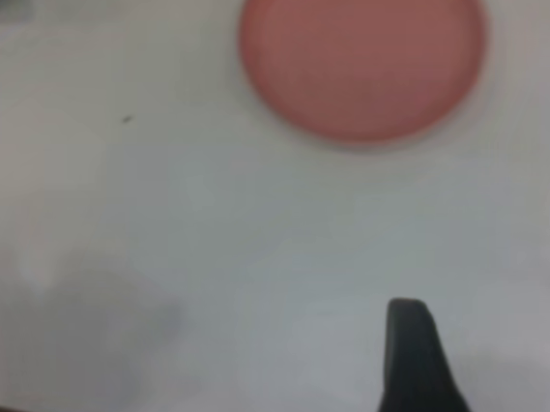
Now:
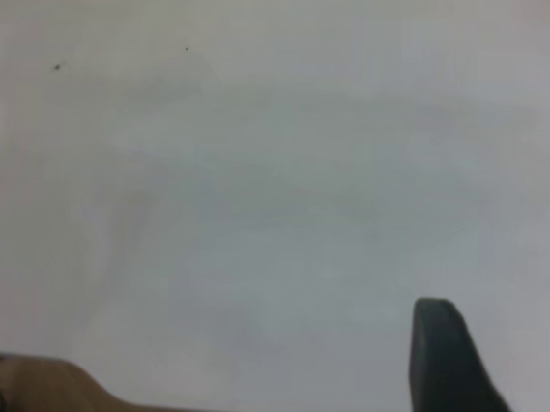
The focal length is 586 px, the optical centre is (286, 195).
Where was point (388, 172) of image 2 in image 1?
[476, 260]
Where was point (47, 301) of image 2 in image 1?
[122, 374]
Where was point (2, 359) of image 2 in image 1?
out of view
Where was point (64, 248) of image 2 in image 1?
[138, 319]
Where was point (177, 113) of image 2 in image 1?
[252, 176]
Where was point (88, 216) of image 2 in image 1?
[161, 286]
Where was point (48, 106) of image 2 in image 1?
[123, 161]
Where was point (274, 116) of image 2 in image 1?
[353, 184]
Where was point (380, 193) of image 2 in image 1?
[466, 285]
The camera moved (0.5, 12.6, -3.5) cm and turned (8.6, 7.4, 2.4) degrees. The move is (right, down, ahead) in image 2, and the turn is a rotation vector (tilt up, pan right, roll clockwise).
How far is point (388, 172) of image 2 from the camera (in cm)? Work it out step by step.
Match in image 1: (476, 260)
Lens distortion: small
Without the rotation = (476, 260) rotated by (-8.6, -7.4, -2.4) degrees = (403, 341)
Shift in y = 341 − 172 = 169 px
Pixels from centre = 341 − 195 = 146 px
Depth = (focal length × move down − pixels from centre × move ahead) / shift = (586 × 12.6 − 146 × (-3.5)) / 169 = (7383.6 − (-511)) / 169 = 7894.6 / 169 = 46.7 cm
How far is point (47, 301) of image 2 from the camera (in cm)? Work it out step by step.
Match in image 1: (122, 374)
Lens distortion: small
Without the rotation = (122, 374) rotated by (-8.6, -7.4, -2.4) degrees = (34, 496)
Shift in y = 496 − 301 = 195 px
Pixels from centre = 496 − 195 = 301 px
Depth = (focal length × move down − pixels from centre × move ahead) / shift = (586 × 12.6 − 301 × (-3.5)) / 195 = (7383.6 − (-1053.5)) / 195 = 8437.1 / 195 = 43.3 cm
